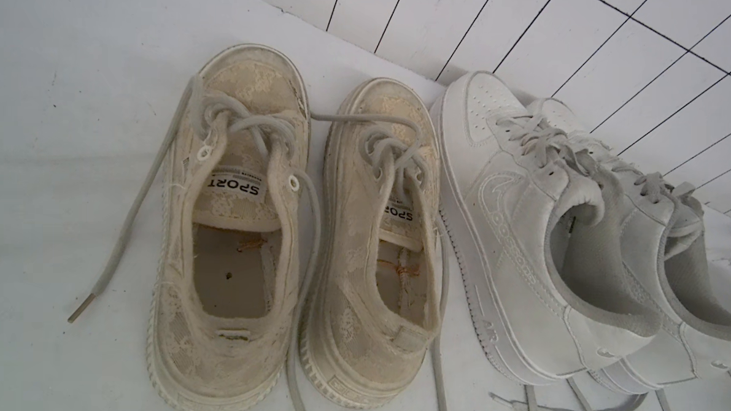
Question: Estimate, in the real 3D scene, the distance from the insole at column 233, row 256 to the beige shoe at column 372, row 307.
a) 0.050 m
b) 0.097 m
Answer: b

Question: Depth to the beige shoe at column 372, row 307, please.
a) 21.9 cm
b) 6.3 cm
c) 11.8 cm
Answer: a

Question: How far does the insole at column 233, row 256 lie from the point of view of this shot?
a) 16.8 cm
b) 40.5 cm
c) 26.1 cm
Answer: c

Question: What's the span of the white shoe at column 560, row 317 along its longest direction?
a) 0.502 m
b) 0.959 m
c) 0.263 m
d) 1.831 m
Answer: c

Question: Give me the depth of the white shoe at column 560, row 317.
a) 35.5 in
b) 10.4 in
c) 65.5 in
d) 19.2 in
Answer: b

